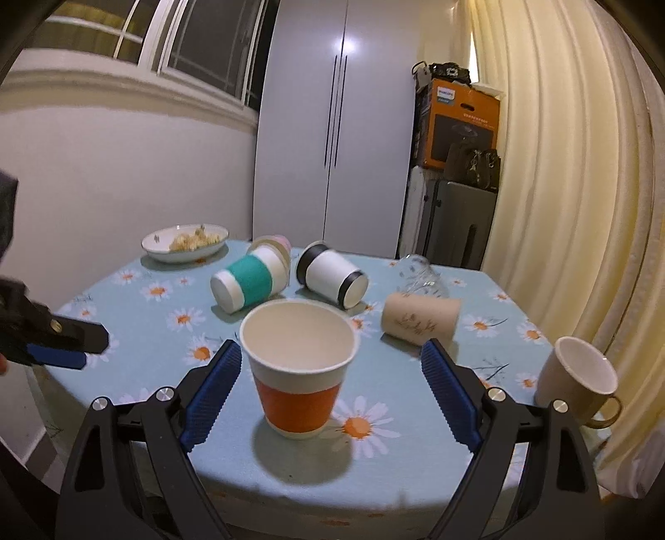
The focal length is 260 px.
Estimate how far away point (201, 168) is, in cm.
101.3
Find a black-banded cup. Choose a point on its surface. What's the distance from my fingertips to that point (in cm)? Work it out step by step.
Where the fingertips would meet: pixel (331, 346), depth ≈ 12.9 cm
Black-banded cup: pixel (332, 273), depth ≈ 34.9 cm
Forward = object depth - fingertip depth = 34.9 - 12.9 = 22.0 cm
Right of the fingertips ≈ 0.3 cm
Down from the fingertips ≈ -3.9 cm
Distance = √(forward² + right² + down²) = √(22.0² + 0.3² + (-3.9)²) = 22.3 cm
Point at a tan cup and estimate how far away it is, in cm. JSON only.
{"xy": [420, 317], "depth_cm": 26.4}
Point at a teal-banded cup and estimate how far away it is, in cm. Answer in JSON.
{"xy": [249, 283], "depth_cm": 31.1}
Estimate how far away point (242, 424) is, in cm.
17.3
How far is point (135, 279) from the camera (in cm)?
36.2
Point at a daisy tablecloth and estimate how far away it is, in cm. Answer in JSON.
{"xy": [145, 327], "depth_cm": 25.9}
